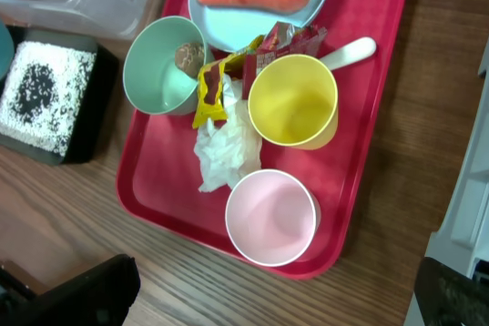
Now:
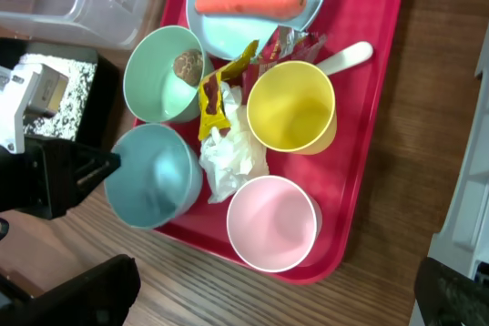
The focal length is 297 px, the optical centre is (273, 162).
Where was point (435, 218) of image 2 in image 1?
[434, 216]
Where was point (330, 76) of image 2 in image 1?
[333, 70]
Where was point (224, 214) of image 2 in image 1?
[222, 207]
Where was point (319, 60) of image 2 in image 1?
[322, 54]
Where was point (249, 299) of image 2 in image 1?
[245, 293]
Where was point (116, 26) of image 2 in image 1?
[116, 16]
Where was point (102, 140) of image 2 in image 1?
[100, 131]
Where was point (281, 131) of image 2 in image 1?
[282, 125]
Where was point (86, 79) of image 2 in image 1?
[85, 69]
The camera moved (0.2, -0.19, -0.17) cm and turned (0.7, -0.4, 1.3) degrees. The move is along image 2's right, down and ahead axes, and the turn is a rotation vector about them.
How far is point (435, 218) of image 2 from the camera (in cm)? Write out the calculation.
Match in image 1: (434, 216)
Lens distortion: small
With the camera's turn undone = (434, 216) rotated by (-0.7, 0.4, -1.3) degrees = (438, 216)
Parallax in x = 438 - 435 = 3 px, too small to triangulate
Estimated depth ~ 27.2 cm
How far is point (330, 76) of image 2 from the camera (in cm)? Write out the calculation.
Match in image 1: (333, 70)
Lens distortion: small
With the camera's turn undone = (333, 70) rotated by (-0.7, 0.4, -1.3) degrees = (333, 72)
Parallax in y = 72 - 76 = -4 px, too small to triangulate
Estimated depth ~ 32.2 cm
